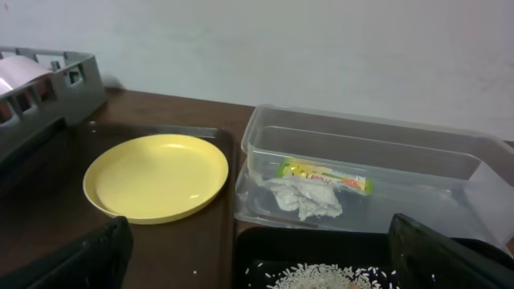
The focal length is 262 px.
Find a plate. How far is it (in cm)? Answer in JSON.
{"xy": [156, 177], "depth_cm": 36.9}
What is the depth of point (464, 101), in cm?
53.3
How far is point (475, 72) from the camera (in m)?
0.504
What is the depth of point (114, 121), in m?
0.490
